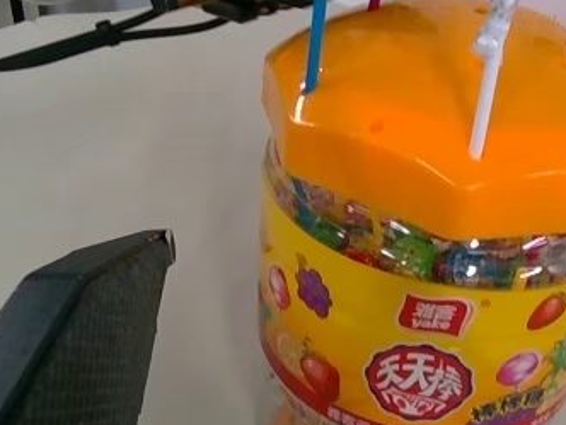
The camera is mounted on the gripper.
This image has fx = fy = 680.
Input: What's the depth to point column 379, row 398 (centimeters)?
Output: about 23.7 centimeters
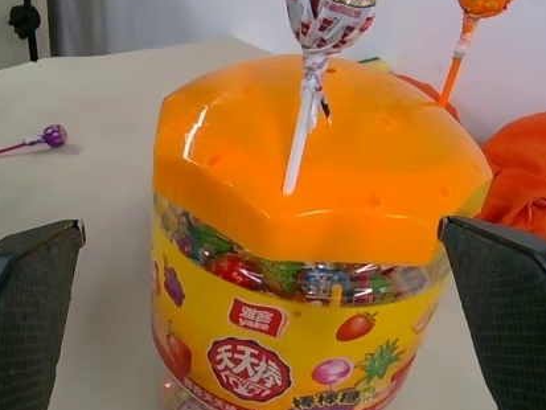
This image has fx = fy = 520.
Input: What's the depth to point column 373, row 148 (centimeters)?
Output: about 18.6 centimeters
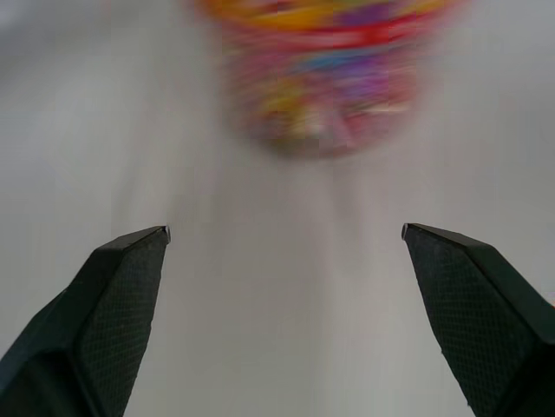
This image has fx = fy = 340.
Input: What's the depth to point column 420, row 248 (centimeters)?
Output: about 9.4 centimeters
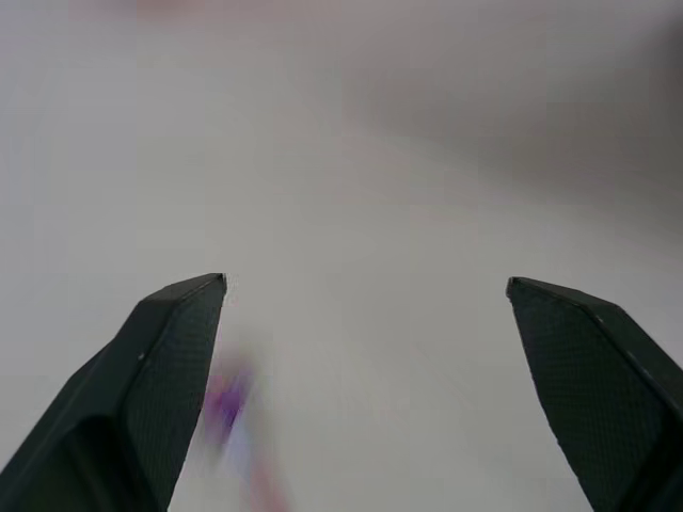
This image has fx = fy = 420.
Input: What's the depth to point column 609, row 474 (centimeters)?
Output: about 6.6 centimeters
